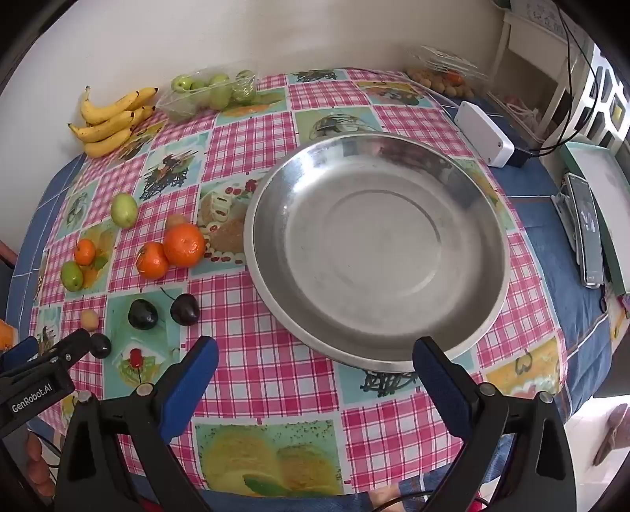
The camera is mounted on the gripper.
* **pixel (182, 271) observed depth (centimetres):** 21.1
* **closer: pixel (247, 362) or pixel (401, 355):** pixel (401, 355)
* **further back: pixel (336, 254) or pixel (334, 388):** pixel (336, 254)
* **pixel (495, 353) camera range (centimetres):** 16.0
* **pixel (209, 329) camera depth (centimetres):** 18.7
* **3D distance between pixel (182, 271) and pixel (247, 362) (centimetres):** 10.9
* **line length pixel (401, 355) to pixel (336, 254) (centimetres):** 10.1
